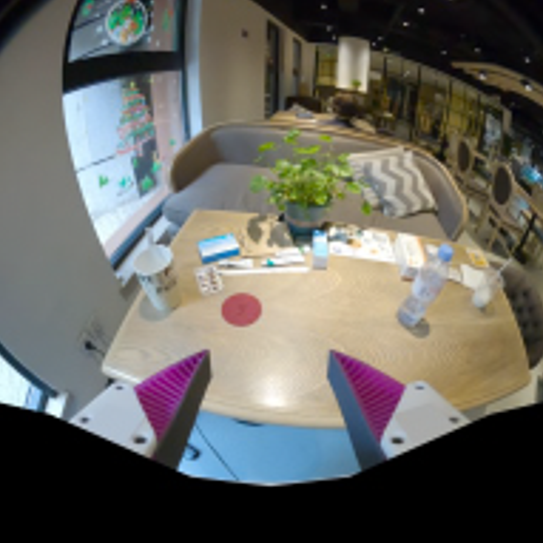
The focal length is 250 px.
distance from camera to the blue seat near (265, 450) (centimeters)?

About 93.2 cm.

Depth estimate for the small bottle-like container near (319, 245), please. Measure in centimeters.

About 65.3 cm.

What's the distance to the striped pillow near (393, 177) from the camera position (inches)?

About 49.6 in.

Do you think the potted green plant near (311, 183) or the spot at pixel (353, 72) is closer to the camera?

The potted green plant near (311, 183).

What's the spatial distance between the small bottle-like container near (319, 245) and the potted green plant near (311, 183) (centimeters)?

About 16.7 cm.

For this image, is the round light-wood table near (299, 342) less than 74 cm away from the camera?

Yes.

